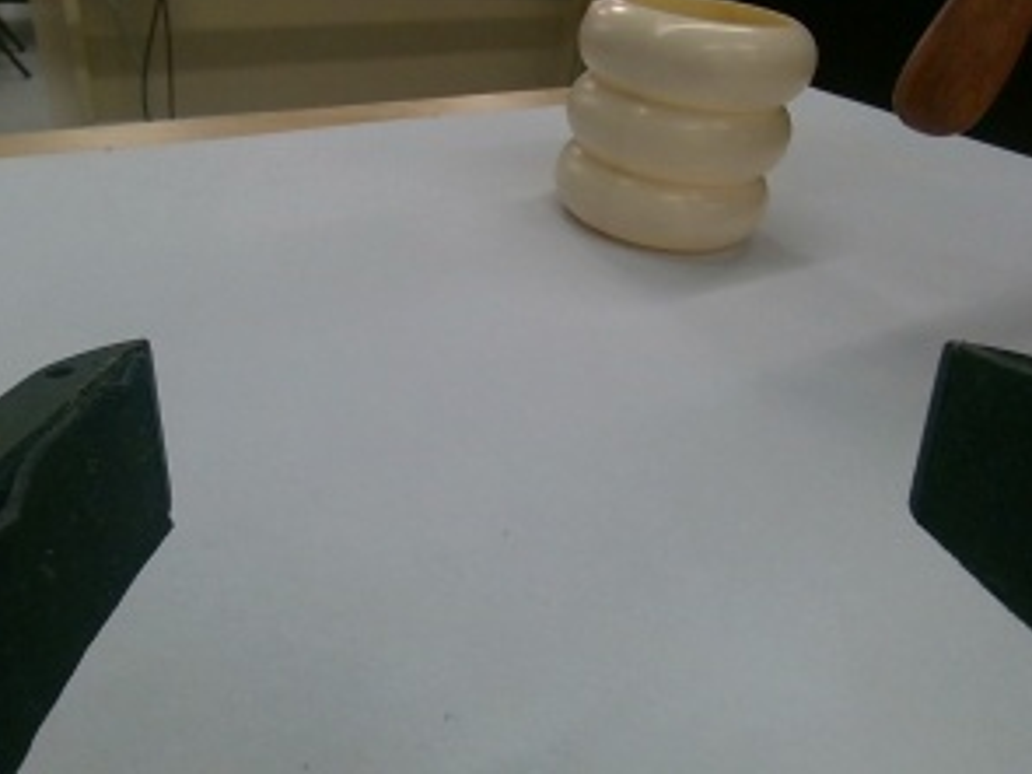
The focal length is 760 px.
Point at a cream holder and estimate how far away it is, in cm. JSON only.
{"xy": [697, 61], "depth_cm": 30.5}
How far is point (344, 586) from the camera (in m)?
0.181
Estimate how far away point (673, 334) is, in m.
0.294
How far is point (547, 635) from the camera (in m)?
0.175
